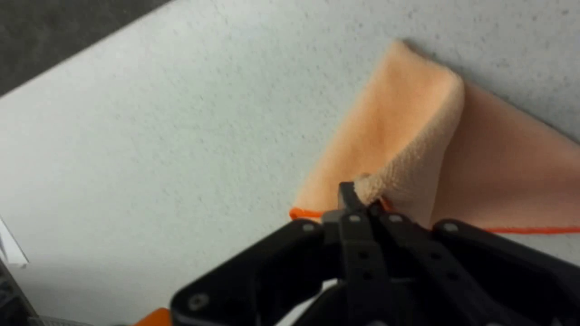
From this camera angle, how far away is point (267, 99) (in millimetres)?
280

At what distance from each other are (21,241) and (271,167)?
56.7 centimetres

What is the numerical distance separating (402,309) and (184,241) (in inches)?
14.24

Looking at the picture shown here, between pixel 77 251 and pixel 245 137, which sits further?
pixel 77 251

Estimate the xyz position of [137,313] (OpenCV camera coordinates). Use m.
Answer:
(-0.245, 0.239, 0.531)

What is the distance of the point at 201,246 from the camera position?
1.297 feet

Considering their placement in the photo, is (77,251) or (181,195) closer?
(181,195)

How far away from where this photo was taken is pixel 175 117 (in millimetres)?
330

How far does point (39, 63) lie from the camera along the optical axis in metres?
1.558

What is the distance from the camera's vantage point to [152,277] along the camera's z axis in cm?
46.9

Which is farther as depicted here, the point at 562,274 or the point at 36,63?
the point at 36,63

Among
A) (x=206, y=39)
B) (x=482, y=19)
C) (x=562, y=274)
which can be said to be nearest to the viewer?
(x=562, y=274)

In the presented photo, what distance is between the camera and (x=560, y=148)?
0.663 feet

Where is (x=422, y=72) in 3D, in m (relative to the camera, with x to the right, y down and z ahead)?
(0.086, -0.060, 0.217)

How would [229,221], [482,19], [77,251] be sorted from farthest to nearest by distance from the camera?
[77,251] > [229,221] > [482,19]

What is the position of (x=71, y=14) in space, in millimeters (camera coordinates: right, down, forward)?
(-905, -616, 1368)

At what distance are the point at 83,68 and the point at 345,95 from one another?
11.31 inches

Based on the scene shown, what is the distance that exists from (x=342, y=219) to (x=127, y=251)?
436mm

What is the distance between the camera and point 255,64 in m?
0.272

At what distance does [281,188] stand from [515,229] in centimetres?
18.5

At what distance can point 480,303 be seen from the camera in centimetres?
7.6

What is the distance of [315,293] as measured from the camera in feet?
0.401

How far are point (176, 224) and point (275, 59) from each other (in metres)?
0.241
